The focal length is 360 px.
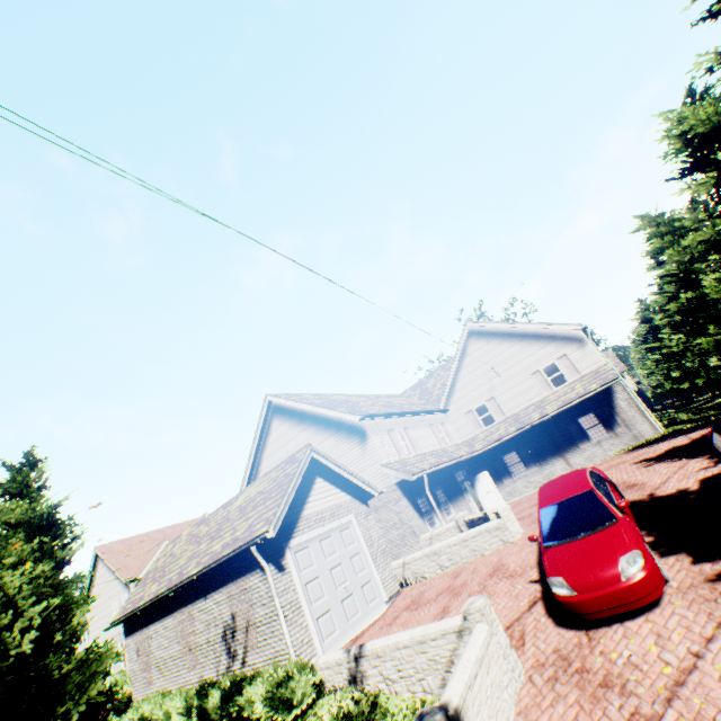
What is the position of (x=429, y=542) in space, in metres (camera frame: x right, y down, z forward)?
(2.97, 7.79, 15.44)

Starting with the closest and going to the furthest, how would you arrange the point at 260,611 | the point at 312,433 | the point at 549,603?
the point at 549,603 < the point at 260,611 < the point at 312,433

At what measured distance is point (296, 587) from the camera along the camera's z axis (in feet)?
34.0

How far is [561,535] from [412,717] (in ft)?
14.9

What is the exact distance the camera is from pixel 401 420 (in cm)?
2061

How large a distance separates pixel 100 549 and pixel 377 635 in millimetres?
35401

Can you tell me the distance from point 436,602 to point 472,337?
706 inches

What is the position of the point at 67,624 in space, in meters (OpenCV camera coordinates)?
(-13.74, 12.37, 16.88)

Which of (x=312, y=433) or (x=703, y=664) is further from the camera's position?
(x=312, y=433)

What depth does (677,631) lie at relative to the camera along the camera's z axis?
18.2 feet

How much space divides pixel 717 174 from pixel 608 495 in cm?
1093

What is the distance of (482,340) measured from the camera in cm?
2472

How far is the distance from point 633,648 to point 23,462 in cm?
2680

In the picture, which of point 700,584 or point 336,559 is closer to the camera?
point 700,584

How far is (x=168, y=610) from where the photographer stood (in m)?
13.1

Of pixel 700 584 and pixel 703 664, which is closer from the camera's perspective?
pixel 703 664

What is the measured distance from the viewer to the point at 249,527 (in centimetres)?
1119

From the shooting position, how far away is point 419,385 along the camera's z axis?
105 ft

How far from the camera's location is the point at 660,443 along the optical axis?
15.0m

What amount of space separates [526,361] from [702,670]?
64.2ft

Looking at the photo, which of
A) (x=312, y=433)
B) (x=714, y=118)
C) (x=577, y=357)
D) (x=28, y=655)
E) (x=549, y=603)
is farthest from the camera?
(x=577, y=357)

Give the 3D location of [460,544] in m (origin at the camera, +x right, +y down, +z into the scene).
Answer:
(3.34, 6.17, 12.07)

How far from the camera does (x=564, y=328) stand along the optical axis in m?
21.5
